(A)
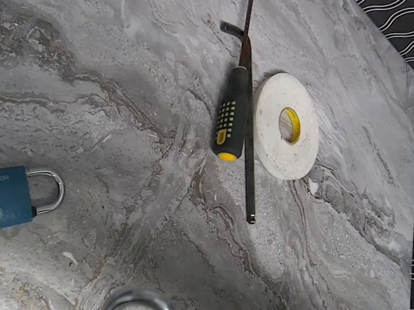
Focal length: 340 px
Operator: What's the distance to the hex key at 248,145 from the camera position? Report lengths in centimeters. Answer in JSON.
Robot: {"estimate_cm": 39.0}
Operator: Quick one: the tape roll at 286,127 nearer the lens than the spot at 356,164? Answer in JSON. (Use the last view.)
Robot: {"estimate": true}
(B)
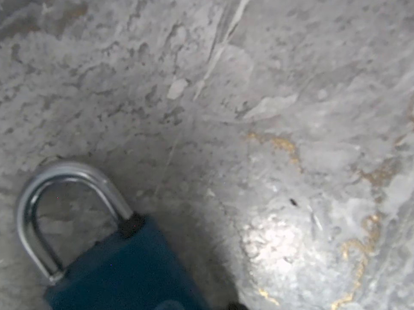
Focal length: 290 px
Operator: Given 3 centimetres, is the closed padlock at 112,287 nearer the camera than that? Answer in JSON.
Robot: {"estimate": false}
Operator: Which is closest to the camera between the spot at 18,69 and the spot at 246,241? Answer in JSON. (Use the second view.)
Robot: {"estimate": "spot at 18,69"}
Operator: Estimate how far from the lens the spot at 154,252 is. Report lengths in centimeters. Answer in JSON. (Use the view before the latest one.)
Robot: {"estimate_cm": 29.6}
